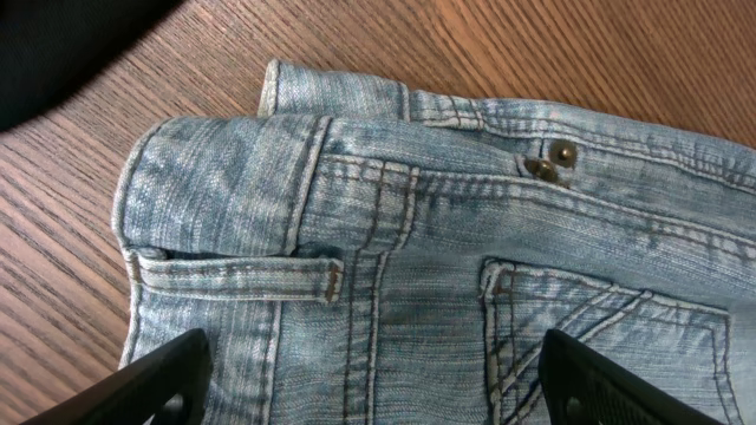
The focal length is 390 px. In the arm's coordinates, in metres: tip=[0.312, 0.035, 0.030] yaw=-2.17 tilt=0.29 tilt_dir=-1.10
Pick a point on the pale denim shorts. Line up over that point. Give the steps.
Pale denim shorts: at (382, 228)
Where the gripper would land: (365, 311)
Offset right in the picture: about 0.003 m
Offset up in the picture: about 0.027 m
Picture right, in the arm's axes = (cos(yaw), sin(yaw)) = (cos(-2.17), sin(-2.17)) = (-0.564, -0.826)
Picture up, in the arm's axes = (-sin(yaw), cos(yaw)) = (0.826, -0.564)
Move = offset right * picture right + offset up * picture up = 0.003 * (-0.564, -0.826) + 0.027 * (0.826, -0.564) = (0.021, -0.018) m
New position = tip + move = (0.312, 0.035) + (0.021, -0.018) = (0.333, 0.017) m
Distance to move = sqrt(0.021^2 + (-0.018)^2) = 0.028 m
Lined up already (within 0.02 m)? 0.028 >= 0.02, so no
